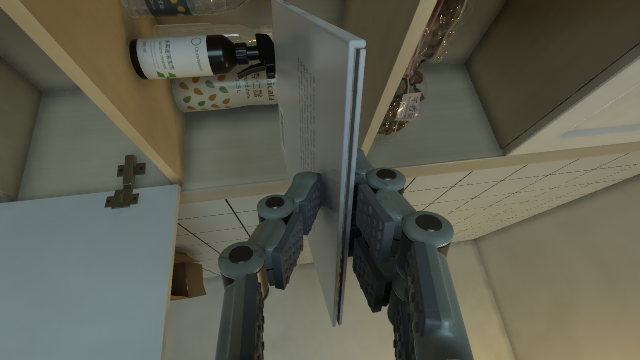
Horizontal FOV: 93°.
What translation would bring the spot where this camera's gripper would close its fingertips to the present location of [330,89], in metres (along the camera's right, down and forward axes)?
(0.000, -0.041, -0.034)

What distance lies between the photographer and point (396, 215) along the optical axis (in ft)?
0.316

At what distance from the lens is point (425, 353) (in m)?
0.065

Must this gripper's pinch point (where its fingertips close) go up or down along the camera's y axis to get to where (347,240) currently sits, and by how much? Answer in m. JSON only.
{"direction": "down", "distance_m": 0.018}

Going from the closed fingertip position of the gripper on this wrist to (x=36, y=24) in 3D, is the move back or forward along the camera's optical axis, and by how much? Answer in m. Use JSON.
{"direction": "forward", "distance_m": 0.128}

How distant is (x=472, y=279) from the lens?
207.3 centimetres

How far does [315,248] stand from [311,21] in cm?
12.6

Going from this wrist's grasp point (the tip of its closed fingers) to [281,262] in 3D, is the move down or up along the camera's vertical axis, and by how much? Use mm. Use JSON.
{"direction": "down", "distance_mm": 20}

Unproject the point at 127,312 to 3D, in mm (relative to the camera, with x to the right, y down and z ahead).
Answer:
(-300, 207, 475)

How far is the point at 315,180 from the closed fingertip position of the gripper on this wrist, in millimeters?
11

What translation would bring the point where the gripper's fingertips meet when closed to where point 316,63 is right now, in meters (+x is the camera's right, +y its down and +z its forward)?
(-0.005, -0.056, -0.018)

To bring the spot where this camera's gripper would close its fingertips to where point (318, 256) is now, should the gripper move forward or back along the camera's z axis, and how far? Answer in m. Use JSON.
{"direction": "forward", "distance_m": 0.037}

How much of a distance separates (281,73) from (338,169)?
0.163m

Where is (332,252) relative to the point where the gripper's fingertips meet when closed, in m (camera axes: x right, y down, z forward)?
(0.002, 0.026, -0.003)

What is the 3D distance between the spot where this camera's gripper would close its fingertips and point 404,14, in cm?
29.8

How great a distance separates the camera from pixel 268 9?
22.89 inches

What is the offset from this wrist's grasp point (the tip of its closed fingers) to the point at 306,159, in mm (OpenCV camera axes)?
(-12, -20, 36)

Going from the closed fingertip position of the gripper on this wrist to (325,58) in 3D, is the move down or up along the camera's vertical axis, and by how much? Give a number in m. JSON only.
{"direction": "up", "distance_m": 0.053}

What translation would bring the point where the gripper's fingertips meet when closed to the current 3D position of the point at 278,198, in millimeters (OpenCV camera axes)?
(-21, 0, -20)
